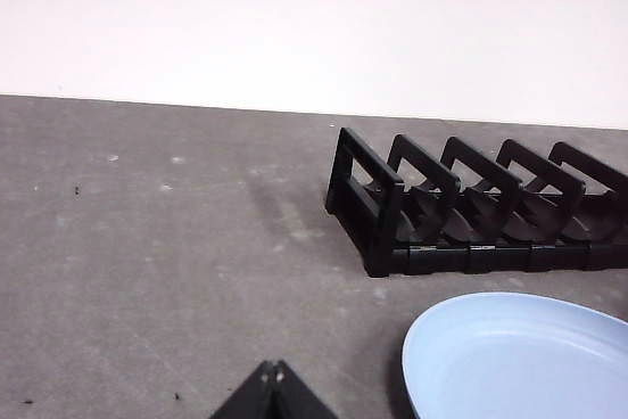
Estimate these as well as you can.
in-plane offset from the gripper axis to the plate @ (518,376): Right by 5.7 in, down by 3.6 in.
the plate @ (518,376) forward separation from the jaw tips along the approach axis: 5.9 in.
